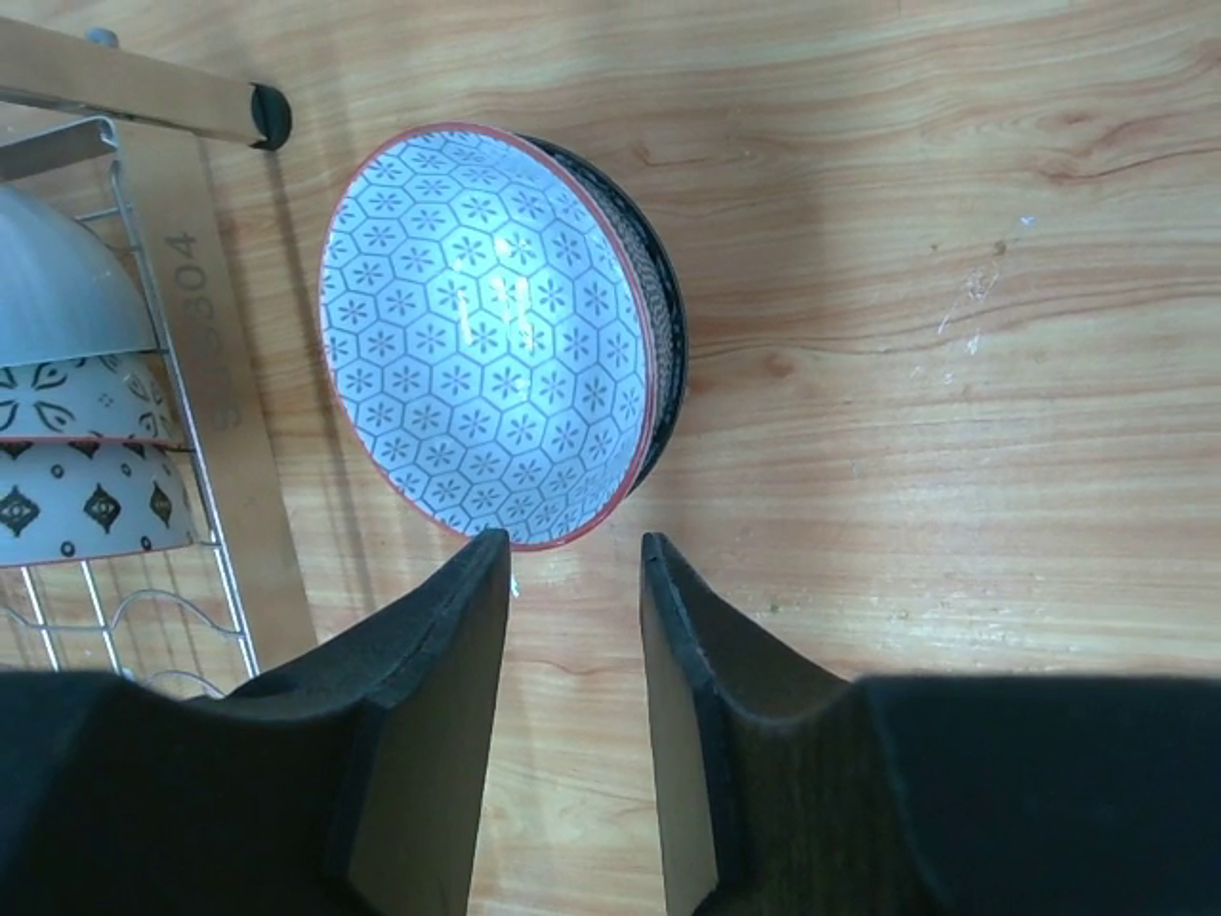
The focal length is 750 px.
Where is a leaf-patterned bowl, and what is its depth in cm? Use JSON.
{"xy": [96, 395], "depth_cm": 23.2}
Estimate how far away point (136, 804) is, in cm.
3.7
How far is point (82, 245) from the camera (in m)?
0.24
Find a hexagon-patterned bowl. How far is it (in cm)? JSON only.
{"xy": [493, 315], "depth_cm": 25.1}
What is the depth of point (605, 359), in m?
0.23
